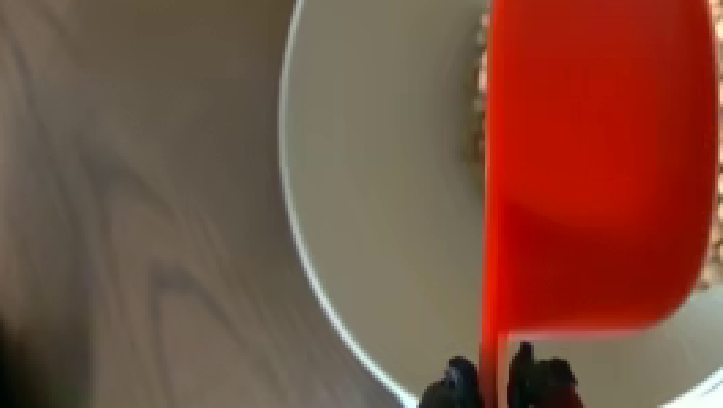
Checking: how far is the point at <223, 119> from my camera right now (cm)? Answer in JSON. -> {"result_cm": 46.2}
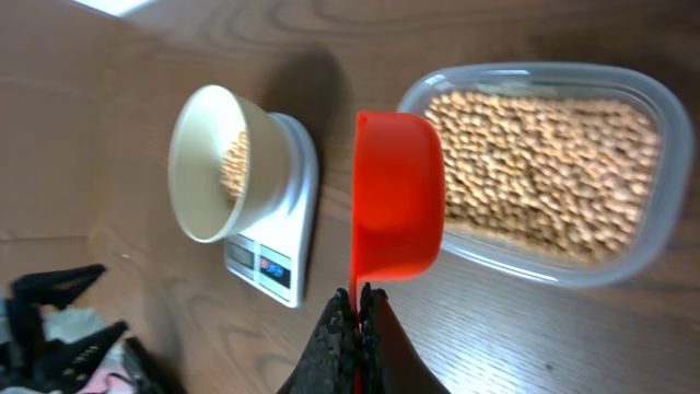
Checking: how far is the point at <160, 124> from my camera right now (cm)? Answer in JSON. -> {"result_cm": 70.6}
